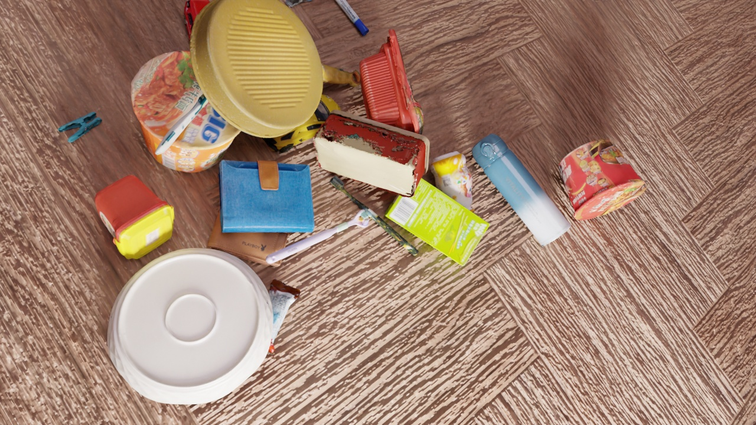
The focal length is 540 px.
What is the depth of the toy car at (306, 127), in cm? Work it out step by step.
Edge pixels: (272, 149), (336, 102)
True span ≈ 12.7 cm
Span in the image = sqrt((336 - 272)^2 + (149 - 102)^2) = 79 px
Depth = focal length * true span / span in the image = 540 * 12.7 / 79 = 86.8 cm
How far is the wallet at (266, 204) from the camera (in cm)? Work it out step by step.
Edge pixels: (220, 196), (312, 196)
True span ≈ 13.2 cm
Span in the image = 312 - 220 = 92 px
Depth = focal length * true span / span in the image = 540 * 13.2 / 92 = 77.5 cm
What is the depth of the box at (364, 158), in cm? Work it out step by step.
Edge pixels: (316, 133), (427, 169)
True span ≈ 17.9 cm
Span in the image = sqrt((427 - 316)^2 + (169 - 133)^2) = 117 px
Depth = focal length * true span / span in the image = 540 * 17.9 / 117 = 82.6 cm
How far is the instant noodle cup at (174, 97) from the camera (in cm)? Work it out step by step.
Edge pixels: (145, 63), (211, 166)
True span ≈ 17.4 cm
Span in the image = sqrt((211 - 145)^2 + (166 - 63)^2) = 122 px
Depth = focal length * true span / span in the image = 540 * 17.4 / 122 = 77.0 cm
